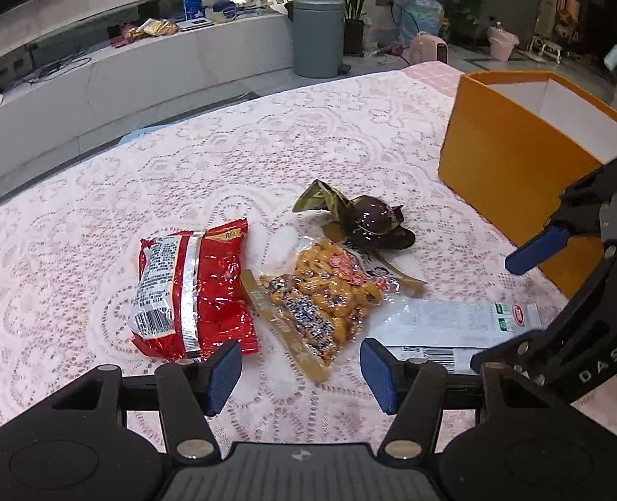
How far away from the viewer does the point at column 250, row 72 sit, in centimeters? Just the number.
156.4
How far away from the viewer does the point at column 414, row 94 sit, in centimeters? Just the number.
49.8
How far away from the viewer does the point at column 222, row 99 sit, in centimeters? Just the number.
141.2
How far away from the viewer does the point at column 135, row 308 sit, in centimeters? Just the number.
21.3
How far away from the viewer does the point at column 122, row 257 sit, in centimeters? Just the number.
27.1
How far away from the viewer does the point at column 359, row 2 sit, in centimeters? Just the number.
163.1
